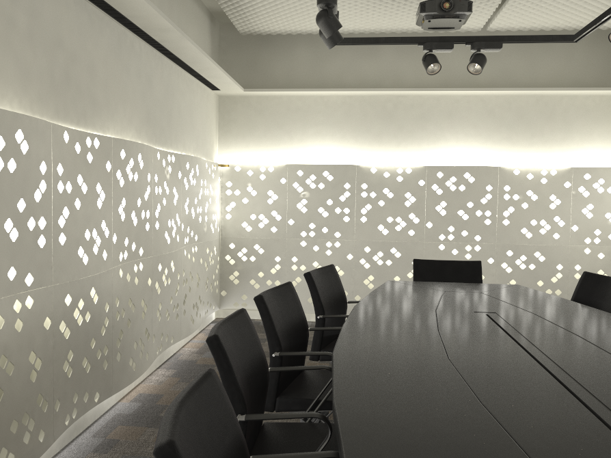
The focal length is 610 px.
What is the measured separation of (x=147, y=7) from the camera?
9.43 ft

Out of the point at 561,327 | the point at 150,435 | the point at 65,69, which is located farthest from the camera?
the point at 150,435

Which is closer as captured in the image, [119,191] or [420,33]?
[119,191]

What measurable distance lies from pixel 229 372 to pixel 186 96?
127 inches

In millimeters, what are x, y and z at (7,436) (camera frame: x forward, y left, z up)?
(2104, 1048, -730)

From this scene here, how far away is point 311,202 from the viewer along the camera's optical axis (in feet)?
17.4

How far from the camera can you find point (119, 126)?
10.6 ft

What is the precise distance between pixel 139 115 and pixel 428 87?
2.76 meters

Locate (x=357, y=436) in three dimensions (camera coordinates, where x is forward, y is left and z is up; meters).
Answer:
(1.21, -0.10, -0.41)

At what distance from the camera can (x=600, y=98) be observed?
5.18 metres

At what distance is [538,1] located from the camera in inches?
166

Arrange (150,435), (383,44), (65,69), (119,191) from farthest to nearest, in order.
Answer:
1. (383,44)
2. (119,191)
3. (150,435)
4. (65,69)

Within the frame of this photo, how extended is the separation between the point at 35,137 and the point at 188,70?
7.34 ft

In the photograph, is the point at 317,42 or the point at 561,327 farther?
the point at 317,42

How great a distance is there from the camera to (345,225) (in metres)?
5.29

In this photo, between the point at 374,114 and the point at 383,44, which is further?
the point at 374,114

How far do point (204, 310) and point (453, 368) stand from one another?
3439 millimetres

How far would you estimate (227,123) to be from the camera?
5.46 meters

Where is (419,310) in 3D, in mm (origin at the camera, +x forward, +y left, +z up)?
(2604, -489, -346)

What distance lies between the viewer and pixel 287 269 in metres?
5.34

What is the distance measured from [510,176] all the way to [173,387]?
3281 mm

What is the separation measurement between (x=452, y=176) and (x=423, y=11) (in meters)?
1.69

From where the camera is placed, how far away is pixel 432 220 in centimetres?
522
